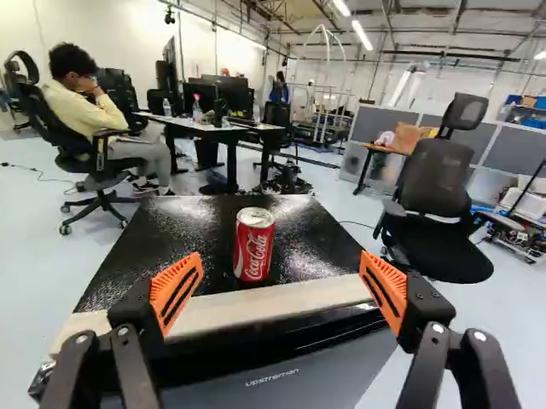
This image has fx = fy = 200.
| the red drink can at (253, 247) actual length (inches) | 5 |
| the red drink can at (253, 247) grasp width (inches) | 2 |
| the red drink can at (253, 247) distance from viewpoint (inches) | 11 |
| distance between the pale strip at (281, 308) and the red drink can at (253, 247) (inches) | 4 |
